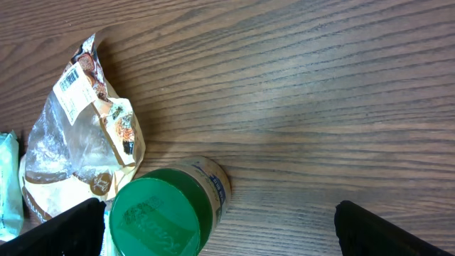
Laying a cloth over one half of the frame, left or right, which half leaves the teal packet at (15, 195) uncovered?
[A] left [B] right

[B]

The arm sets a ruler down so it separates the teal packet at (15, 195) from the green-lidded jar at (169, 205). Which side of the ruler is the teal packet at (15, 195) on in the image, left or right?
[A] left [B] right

[A]

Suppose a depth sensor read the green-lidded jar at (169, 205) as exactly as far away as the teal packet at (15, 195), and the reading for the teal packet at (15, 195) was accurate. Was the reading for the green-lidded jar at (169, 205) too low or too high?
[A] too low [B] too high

[B]

